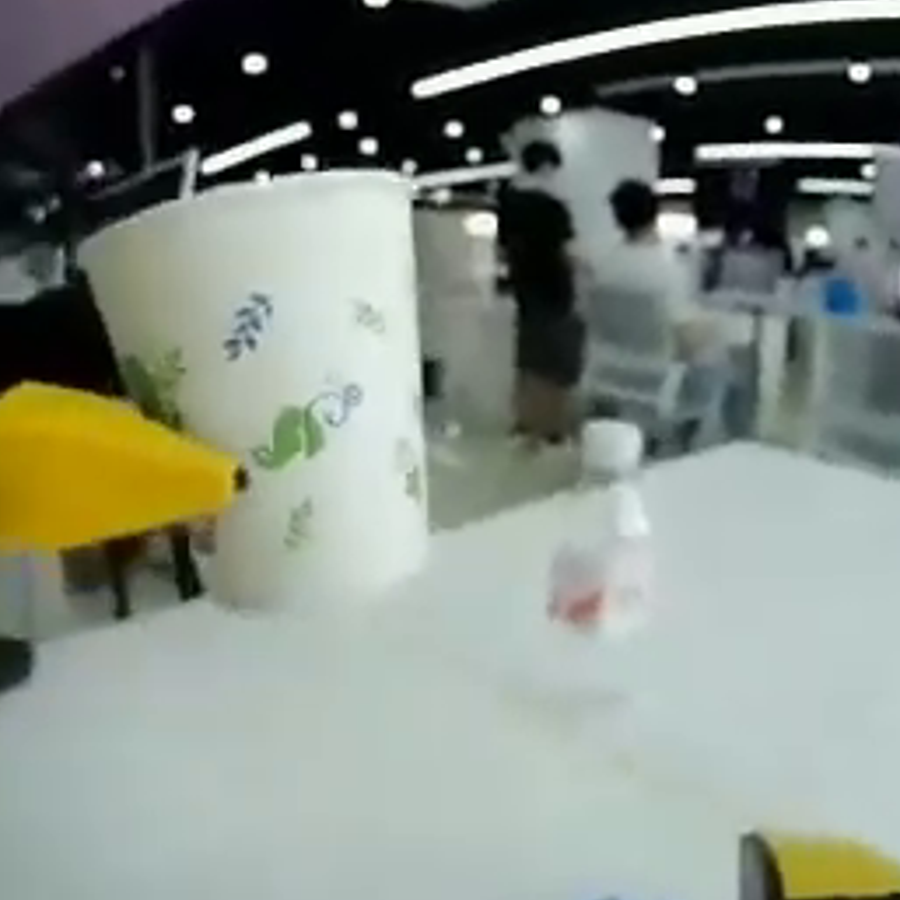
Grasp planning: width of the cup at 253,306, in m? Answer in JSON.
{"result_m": 0.052}

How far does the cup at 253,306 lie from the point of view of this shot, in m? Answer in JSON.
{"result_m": 0.129}

